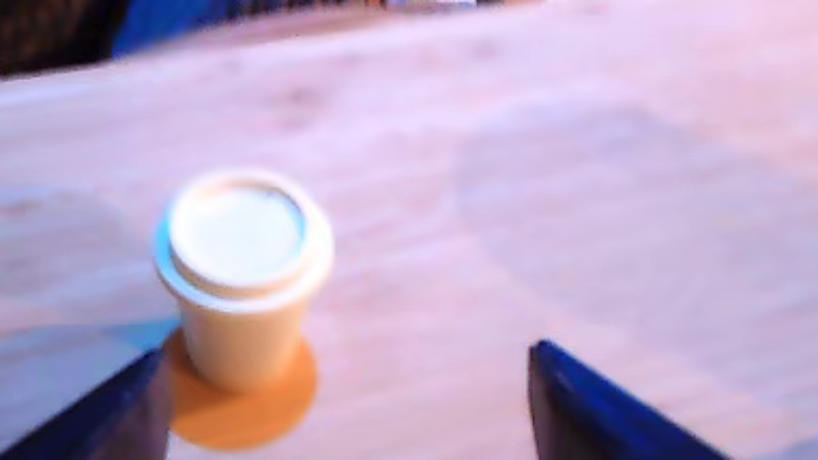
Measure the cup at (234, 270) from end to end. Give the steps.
True size ~ 4.7 cm
Endpoints: (195, 365), (275, 175)
Size in pixels = sqrt((275 - 195)**2 + (365 - 175)**2) = 206 px
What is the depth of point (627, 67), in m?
0.32
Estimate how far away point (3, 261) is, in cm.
24.5
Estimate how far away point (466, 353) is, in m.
0.23
